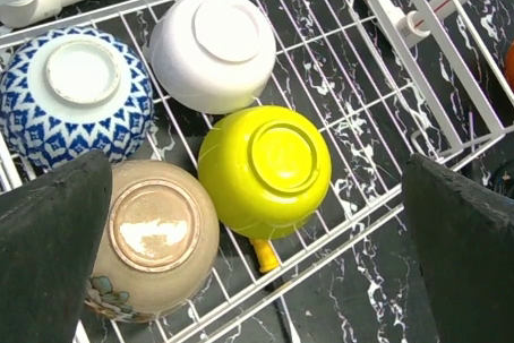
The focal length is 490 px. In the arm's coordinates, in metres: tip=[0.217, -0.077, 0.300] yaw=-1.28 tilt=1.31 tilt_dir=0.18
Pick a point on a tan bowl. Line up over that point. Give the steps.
Tan bowl: at (160, 239)
Where the gripper would land: (143, 237)
Error right in the image ≈ 0.011 m
Error up in the image ≈ 0.000 m
Image right, in the arm's axes = (cos(yaw), sin(yaw)) = (cos(-1.28), sin(-1.28)) = (0.287, -0.958)
Image up, in the arm's axes = (-sin(yaw), cos(yaw)) = (0.958, 0.287)
Move = error right · image right + error up · image up = 0.011 · (0.287, -0.958) + 0.000 · (0.958, 0.287) = (0.003, -0.011) m
Goal = tip + move = (0.217, -0.077) + (0.003, -0.011) = (0.220, -0.088) m
Distance to move = √(0.003² + (-0.011)²) = 0.011 m
Already lined up (within 0.02 m)? 0.011 < 0.02, so yes
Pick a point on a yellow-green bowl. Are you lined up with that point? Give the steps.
Yellow-green bowl: at (263, 154)
Where the gripper would land: (143, 237)
Error right in the image ≈ 0.085 m
Error up in the image ≈ 0.067 m
Image right, in the arm's axes = (cos(yaw), sin(yaw)) = (cos(-1.28), sin(-1.28)) = (0.287, -0.958)
Image up, in the arm's axes = (-sin(yaw), cos(yaw)) = (0.958, 0.287)
Move = error right · image right + error up · image up = 0.085 · (0.287, -0.958) + 0.067 · (0.958, 0.287) = (0.089, -0.062) m
Goal = tip + move = (0.217, -0.077) + (0.089, -0.062) = (0.306, -0.139) m
Distance to move = √(0.089² + (-0.062)²) = 0.108 m
Lined up (within 0.02 m)? 0.108 ≥ 0.02, so no
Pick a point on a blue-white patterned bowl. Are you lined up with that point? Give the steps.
Blue-white patterned bowl: at (73, 92)
Where the gripper would land: (143, 237)
Error right in the image ≈ -0.054 m
Error up in the image ≈ 0.091 m
Image right, in the arm's axes = (cos(yaw), sin(yaw)) = (cos(-1.28), sin(-1.28)) = (0.287, -0.958)
Image up, in the arm's axes = (-sin(yaw), cos(yaw)) = (0.958, 0.287)
Move = error right · image right + error up · image up = -0.054 · (0.287, -0.958) + 0.091 · (0.958, 0.287) = (0.072, 0.078) m
Goal = tip + move = (0.217, -0.077) + (0.072, 0.078) = (0.289, 0.001) m
Distance to move = √(0.072² + 0.078²) = 0.106 m
Lined up (within 0.02 m)? 0.106 ≥ 0.02, so no
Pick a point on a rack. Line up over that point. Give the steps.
Rack: at (357, 85)
Where the gripper would land: (143, 237)
Error right in the image ≈ 0.239 m
Error up in the image ≈ 0.195 m
Image right, in the arm's axes = (cos(yaw), sin(yaw)) = (cos(-1.28), sin(-1.28)) = (0.287, -0.958)
Image up, in the arm's axes = (-sin(yaw), cos(yaw)) = (0.958, 0.287)
Move = error right · image right + error up · image up = 0.239 · (0.287, -0.958) + 0.195 · (0.958, 0.287) = (0.255, -0.173) m
Goal = tip + move = (0.217, -0.077) + (0.255, -0.173) = (0.472, -0.250) m
Distance to move = √(0.255² + (-0.173)²) = 0.308 m
Already lined up (within 0.02 m)? 0.308 ≥ 0.02, so no
